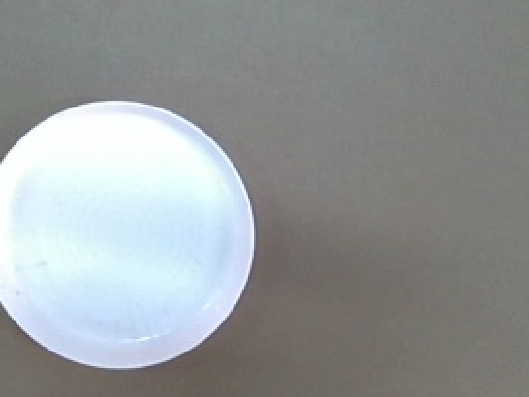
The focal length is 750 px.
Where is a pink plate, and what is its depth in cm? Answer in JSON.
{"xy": [119, 235], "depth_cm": 52.3}
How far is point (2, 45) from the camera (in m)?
0.500
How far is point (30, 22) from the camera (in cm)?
49.6
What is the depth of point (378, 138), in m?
0.509
